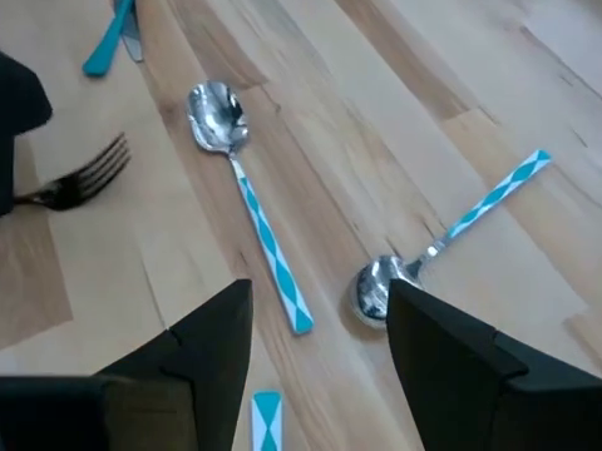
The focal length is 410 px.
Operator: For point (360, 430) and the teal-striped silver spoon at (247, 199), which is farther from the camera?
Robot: the teal-striped silver spoon at (247, 199)
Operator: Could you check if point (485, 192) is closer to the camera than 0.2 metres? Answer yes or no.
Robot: No.
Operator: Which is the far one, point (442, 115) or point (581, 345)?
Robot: Point (442, 115), by depth.
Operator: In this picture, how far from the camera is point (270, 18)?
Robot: The depth is 0.334 metres.
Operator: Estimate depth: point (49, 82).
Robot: Looks like 0.290 metres.
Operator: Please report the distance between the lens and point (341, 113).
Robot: Maybe 0.291 metres.
